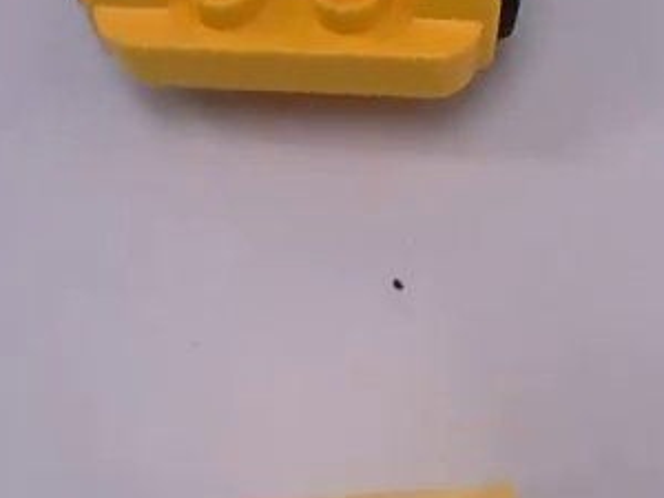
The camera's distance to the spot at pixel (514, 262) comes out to 12.4cm.
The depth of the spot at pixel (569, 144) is 13.0cm.
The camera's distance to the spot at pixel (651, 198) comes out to 12.6cm.
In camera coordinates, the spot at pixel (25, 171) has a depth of 13.6cm.
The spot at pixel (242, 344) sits 12.3cm from the camera.
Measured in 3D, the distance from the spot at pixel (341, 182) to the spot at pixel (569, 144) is 3.5cm.
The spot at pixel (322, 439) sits 11.7cm from the camera.
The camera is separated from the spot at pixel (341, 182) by 13.1cm.
